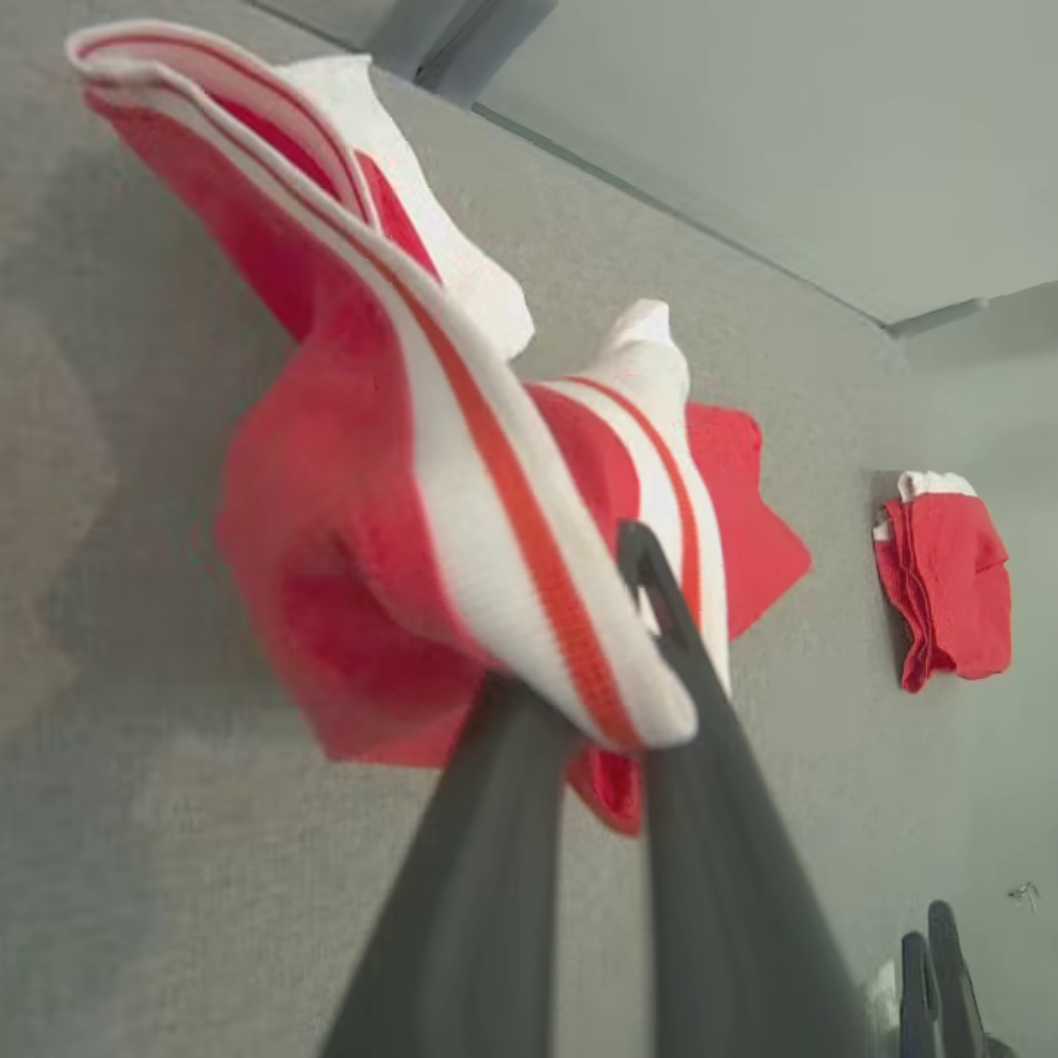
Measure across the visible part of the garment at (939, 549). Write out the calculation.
Real size ~ 15.6 cm
Edges: (923, 472), (966, 678)
Size in the image = sqrt((966 - 923)**2 + (678 - 472)**2) = 210 px
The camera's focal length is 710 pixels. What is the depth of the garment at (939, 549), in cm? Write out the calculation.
Distance from the camera = focal length * real size / size in the image = 710 * 15.6 / 210 = 52.7 cm
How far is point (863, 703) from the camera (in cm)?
48.5
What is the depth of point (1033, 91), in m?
0.70
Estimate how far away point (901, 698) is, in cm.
52.5
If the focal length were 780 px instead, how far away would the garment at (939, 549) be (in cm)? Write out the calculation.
Distance from the camera = focal length * real size / size in the image = 780 * 15.6 / 210 = 57.9 cm
